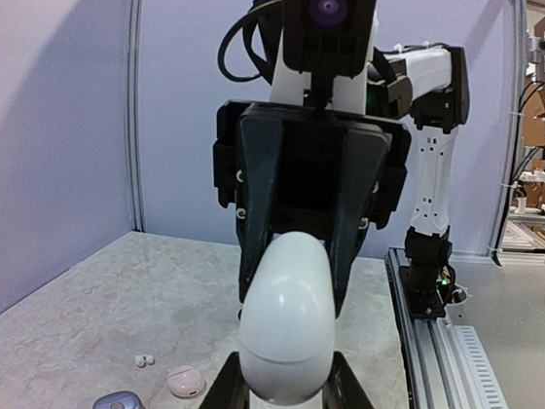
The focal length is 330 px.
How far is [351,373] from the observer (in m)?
0.082

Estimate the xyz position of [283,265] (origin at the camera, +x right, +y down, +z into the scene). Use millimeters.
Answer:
(3, 16, 89)

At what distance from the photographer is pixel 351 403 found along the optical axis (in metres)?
0.068

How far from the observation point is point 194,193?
915 mm

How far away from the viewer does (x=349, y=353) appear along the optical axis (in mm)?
456

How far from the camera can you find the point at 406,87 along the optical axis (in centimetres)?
26.1

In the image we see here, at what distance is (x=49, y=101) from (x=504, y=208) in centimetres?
110.9

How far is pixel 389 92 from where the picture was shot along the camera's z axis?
0.243 metres

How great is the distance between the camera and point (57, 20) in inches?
21.55

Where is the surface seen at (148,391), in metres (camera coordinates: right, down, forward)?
(-0.164, 0.246, 0.369)

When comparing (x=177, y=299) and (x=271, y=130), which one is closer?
(x=271, y=130)

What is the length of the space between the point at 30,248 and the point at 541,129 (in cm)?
382.6

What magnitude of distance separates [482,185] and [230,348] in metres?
0.696

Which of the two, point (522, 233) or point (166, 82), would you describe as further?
point (522, 233)

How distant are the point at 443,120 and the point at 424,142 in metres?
0.051

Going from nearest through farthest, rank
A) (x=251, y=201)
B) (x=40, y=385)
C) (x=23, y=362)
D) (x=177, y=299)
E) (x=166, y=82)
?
(x=251, y=201) → (x=40, y=385) → (x=23, y=362) → (x=177, y=299) → (x=166, y=82)

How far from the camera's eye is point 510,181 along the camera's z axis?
68.2 cm

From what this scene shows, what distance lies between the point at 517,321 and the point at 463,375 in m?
0.211

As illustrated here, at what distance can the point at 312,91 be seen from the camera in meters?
0.159

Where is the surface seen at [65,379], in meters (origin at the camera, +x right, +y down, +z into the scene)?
(-0.292, 0.246, 0.361)

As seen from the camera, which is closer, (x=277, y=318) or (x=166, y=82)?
(x=277, y=318)

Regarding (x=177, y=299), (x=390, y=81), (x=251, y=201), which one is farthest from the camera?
(x=177, y=299)

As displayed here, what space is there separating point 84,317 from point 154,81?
649 millimetres
